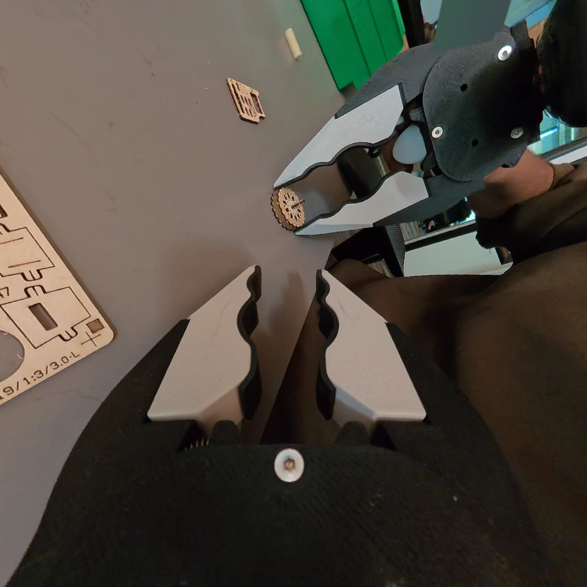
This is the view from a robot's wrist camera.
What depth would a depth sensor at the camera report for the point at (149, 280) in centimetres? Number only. 11.4
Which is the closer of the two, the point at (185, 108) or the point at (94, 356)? point at (94, 356)
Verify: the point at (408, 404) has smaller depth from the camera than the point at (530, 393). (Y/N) Y
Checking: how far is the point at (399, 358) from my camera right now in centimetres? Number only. 7.9
